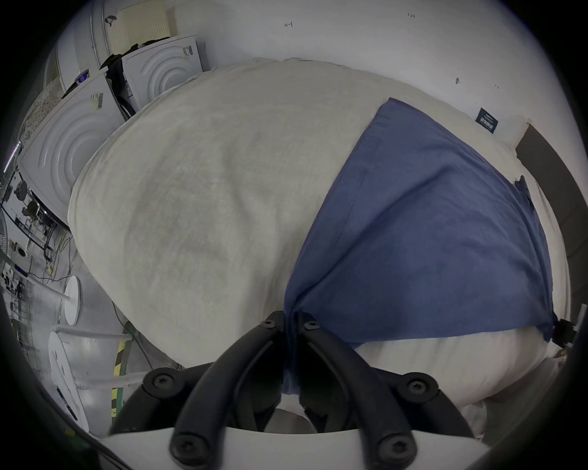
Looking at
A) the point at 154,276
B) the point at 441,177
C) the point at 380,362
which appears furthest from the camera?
the point at 441,177

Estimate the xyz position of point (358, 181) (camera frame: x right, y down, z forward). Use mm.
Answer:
(63, -53, 159)

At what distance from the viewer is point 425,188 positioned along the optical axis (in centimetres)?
15.8

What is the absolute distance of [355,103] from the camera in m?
0.256

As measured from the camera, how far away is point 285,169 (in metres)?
0.168

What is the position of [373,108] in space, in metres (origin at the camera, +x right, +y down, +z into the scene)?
(0.148, -0.240, 0.249)

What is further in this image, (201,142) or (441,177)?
(201,142)

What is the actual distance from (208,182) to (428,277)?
23.6cm

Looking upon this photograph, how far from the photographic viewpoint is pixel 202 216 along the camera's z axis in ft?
0.481

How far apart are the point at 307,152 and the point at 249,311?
16.8 centimetres

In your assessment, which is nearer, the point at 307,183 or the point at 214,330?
the point at 214,330

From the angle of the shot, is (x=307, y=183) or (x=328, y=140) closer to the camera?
(x=307, y=183)

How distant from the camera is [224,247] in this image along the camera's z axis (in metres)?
0.133

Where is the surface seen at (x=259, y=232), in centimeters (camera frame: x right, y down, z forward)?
(-2.8, -0.3, 13.8)

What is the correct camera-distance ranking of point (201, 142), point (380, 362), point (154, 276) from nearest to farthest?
point (380, 362)
point (154, 276)
point (201, 142)

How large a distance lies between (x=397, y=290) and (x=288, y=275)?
91 millimetres

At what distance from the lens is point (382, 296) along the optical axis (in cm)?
12.3

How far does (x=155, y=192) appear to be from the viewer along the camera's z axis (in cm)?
17.0

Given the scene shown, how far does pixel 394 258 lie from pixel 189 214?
192 mm

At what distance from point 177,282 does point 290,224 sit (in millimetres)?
112

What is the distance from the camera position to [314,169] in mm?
168

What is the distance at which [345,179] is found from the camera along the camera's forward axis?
6.32 inches

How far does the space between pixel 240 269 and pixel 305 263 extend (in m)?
0.050
